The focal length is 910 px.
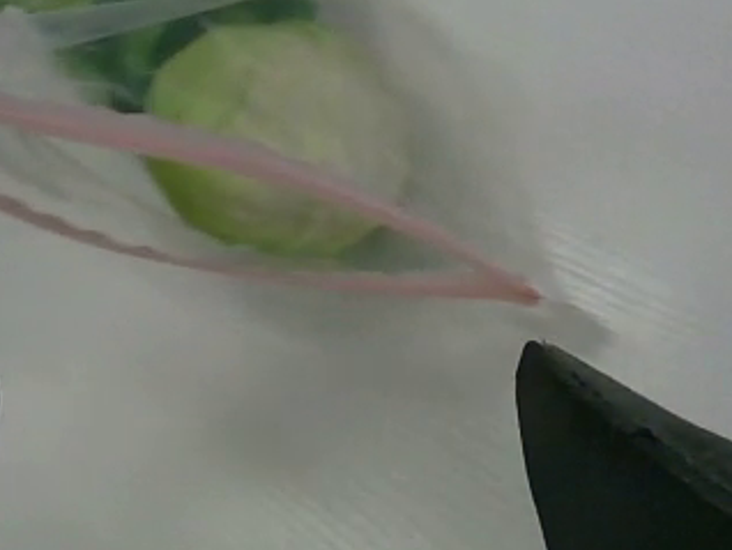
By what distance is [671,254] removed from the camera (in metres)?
0.328

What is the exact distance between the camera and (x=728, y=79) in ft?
1.089

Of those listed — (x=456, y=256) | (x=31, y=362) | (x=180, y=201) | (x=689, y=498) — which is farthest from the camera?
(x=31, y=362)

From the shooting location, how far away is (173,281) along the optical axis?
40.8cm

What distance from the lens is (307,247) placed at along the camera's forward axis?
33.3 cm

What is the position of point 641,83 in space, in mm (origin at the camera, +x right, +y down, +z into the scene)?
(101, -71, 344)

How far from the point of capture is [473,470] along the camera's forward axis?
34.0 centimetres

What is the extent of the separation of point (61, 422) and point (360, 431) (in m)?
0.153

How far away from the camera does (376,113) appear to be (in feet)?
1.049

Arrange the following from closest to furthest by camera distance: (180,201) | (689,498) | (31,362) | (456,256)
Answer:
1. (689,498)
2. (180,201)
3. (456,256)
4. (31,362)

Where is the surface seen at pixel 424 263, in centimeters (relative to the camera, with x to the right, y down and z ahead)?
(2.2, -0.5, 36.1)

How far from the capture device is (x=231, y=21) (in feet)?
1.060

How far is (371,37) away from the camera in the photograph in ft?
1.290

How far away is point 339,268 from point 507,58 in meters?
0.107

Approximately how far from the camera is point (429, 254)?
1.185 feet

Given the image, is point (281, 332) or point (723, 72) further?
point (281, 332)

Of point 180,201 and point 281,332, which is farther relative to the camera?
point 281,332

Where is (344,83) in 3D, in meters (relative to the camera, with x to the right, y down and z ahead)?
(-0.008, -0.066, 0.313)

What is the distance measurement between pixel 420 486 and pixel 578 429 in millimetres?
232

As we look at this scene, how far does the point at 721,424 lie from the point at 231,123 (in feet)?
0.625

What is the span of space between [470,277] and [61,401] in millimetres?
206

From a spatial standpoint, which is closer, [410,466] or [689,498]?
[689,498]

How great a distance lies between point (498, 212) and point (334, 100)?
0.085m
